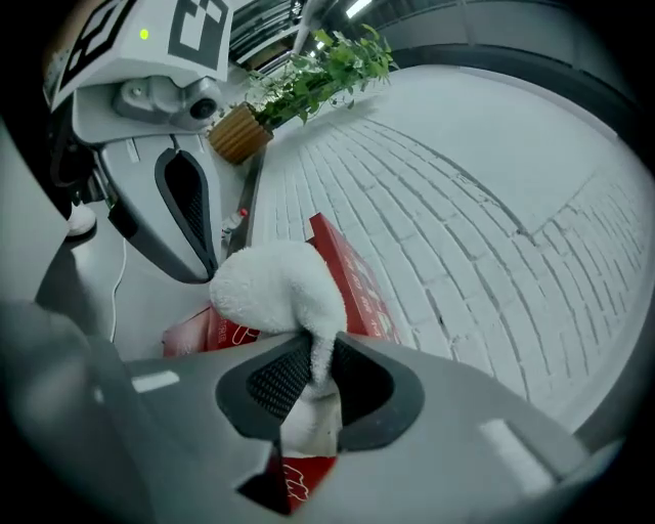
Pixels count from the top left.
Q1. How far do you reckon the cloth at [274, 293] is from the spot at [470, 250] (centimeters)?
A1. 41.4 cm

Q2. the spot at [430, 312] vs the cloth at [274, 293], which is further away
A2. the spot at [430, 312]

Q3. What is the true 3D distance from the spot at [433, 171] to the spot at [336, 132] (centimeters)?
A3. 81.8 cm

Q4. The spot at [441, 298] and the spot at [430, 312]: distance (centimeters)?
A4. 4.0 cm

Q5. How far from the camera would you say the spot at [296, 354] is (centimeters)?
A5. 8.1 cm

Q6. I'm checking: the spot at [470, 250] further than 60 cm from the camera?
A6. no

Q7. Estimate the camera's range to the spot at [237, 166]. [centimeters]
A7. 117.9 cm

